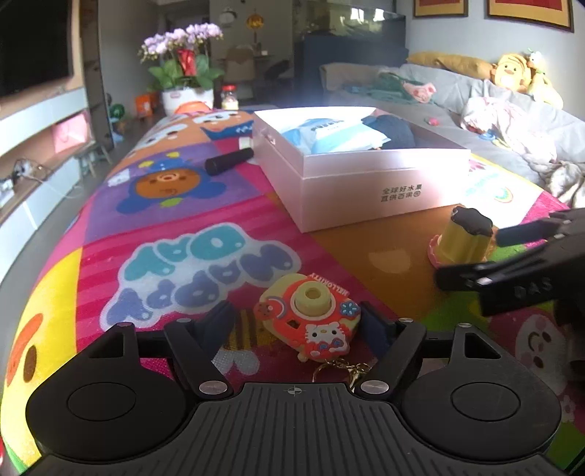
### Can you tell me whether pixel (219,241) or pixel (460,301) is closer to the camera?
pixel (460,301)

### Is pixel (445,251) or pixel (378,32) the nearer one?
pixel (445,251)

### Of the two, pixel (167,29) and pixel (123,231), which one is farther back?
pixel (167,29)

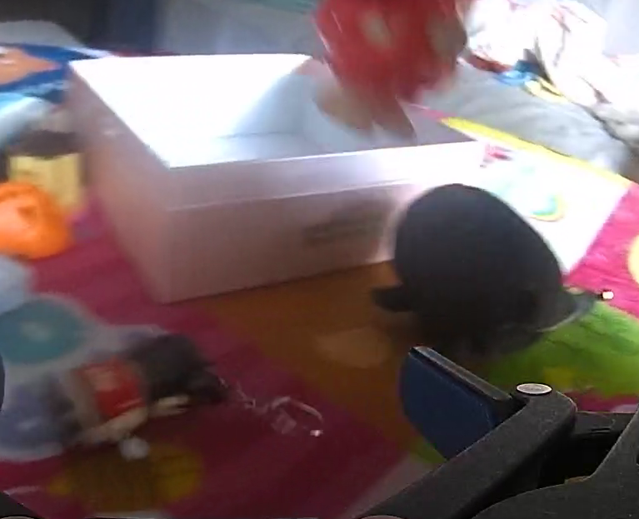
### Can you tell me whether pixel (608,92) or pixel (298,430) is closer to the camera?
pixel (298,430)

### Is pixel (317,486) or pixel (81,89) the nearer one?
pixel (317,486)

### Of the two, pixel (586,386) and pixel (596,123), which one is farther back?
pixel (596,123)

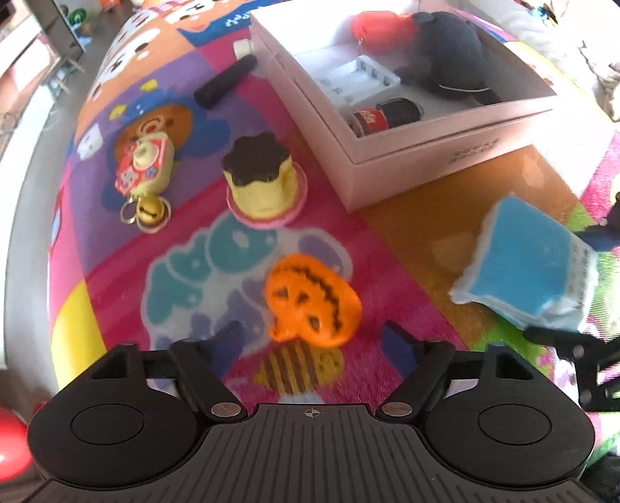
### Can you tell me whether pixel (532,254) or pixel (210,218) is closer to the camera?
pixel (532,254)

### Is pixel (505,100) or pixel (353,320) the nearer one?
pixel (353,320)

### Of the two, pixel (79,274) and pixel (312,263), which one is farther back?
pixel (79,274)

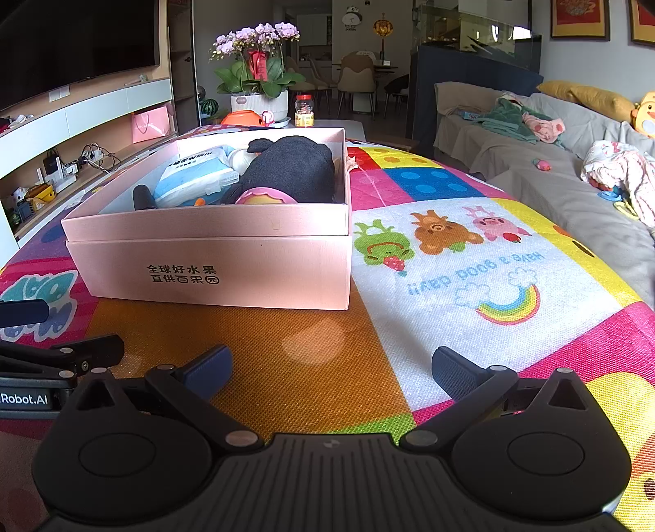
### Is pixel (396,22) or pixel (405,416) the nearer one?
pixel (405,416)

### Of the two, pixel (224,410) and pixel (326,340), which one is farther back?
pixel (326,340)

